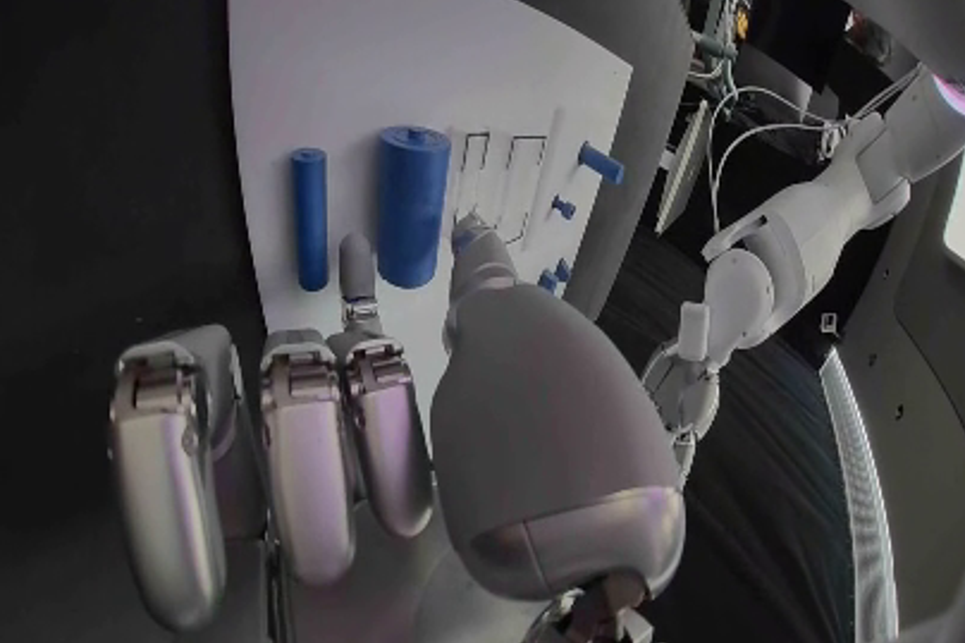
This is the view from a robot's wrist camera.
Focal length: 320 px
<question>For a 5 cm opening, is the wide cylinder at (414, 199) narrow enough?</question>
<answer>Yes.</answer>
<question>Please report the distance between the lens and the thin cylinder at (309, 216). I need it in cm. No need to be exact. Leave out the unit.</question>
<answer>12</answer>
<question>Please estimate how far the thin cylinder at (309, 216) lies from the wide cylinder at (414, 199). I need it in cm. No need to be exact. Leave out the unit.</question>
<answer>5</answer>
